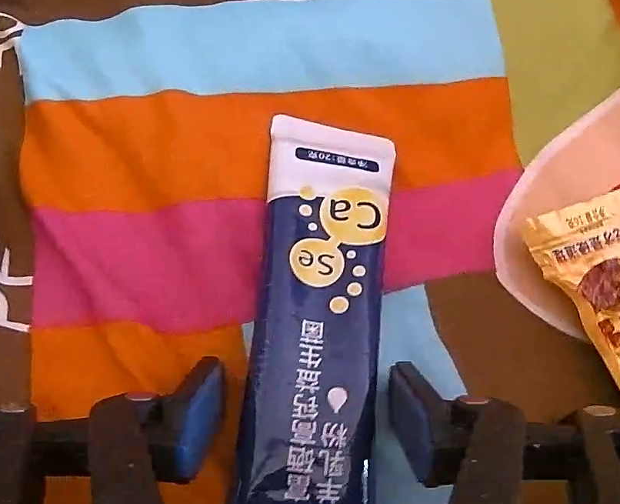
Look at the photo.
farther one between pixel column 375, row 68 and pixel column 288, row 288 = pixel column 375, row 68
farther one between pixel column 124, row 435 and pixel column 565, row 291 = pixel column 565, row 291
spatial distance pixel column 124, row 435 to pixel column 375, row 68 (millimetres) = 167
